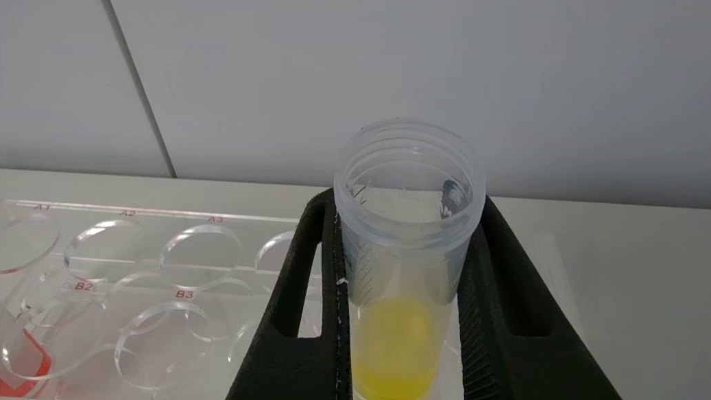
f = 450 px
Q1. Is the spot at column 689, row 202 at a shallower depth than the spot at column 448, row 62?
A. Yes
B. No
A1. B. No

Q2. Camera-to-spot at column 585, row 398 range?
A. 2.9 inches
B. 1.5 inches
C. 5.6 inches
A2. A. 2.9 inches

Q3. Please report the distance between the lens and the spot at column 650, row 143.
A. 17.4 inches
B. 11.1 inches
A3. B. 11.1 inches

